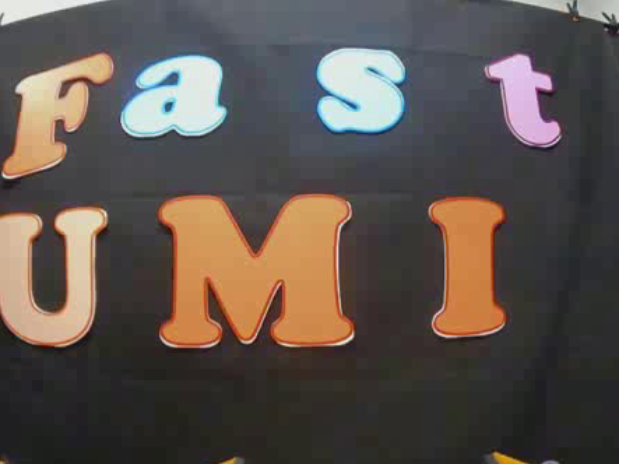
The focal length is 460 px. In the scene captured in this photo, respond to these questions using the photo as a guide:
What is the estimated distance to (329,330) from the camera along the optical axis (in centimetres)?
78.0

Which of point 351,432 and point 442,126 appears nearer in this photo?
point 351,432

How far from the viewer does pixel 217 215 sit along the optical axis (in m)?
0.820

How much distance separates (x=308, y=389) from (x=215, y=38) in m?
0.850

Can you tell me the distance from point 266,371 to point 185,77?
2.253 feet

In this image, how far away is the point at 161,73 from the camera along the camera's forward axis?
2.934ft

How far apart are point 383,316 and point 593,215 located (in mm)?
544

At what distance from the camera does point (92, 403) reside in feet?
2.431

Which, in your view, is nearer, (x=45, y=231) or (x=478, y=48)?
(x=45, y=231)

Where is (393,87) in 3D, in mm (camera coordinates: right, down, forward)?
(167, -354, 915)

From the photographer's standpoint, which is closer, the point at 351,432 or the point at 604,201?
the point at 351,432

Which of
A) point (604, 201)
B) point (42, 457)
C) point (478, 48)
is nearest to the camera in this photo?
point (42, 457)

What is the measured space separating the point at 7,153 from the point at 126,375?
61.0 centimetres

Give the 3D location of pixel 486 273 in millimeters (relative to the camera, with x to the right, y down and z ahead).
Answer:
(338, 87, 825)

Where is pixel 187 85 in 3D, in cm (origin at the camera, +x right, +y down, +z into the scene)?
(-25.7, -34.9, 88.8)

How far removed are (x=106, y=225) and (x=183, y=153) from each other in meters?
0.214

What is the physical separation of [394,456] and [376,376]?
181 millimetres

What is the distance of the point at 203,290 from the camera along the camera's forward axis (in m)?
0.789

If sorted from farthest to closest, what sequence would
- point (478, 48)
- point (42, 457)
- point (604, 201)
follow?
point (478, 48)
point (604, 201)
point (42, 457)

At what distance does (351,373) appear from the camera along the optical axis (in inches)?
30.10

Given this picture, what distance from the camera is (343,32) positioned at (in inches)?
37.15

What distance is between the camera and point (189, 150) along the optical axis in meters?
0.855

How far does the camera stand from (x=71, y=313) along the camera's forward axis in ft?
2.549
